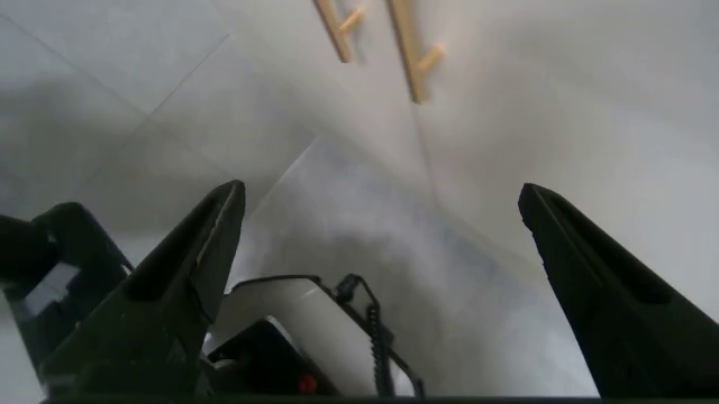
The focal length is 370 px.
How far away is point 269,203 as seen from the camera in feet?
3.214

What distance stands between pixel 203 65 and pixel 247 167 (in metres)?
0.284

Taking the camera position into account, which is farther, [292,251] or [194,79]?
[292,251]

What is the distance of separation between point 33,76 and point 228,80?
29.3cm

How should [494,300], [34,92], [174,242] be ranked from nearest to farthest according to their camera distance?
[174,242]
[34,92]
[494,300]

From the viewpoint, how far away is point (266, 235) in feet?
3.110

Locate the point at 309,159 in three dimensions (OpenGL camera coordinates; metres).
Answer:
(-0.130, 0.112, -0.989)

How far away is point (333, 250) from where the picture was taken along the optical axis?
2.884 ft

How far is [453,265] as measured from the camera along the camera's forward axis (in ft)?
2.560

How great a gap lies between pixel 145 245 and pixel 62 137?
0.312 meters

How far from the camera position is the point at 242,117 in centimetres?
78.7

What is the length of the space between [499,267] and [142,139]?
725mm

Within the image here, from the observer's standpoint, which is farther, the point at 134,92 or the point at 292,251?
the point at 292,251

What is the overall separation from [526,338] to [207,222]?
2.370 feet

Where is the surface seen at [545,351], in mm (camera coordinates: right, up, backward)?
(342, -274, -670)

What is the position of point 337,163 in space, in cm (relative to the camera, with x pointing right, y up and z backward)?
(-5.3, 10.0, -95.9)

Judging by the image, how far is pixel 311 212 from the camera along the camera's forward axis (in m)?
0.932

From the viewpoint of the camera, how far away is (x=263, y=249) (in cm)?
93.7

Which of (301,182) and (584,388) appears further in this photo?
(301,182)

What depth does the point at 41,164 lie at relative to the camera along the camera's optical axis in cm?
57.5

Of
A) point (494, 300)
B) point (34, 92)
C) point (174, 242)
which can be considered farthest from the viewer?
point (494, 300)

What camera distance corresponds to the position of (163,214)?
2.624ft

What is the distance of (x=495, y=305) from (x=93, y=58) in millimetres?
797
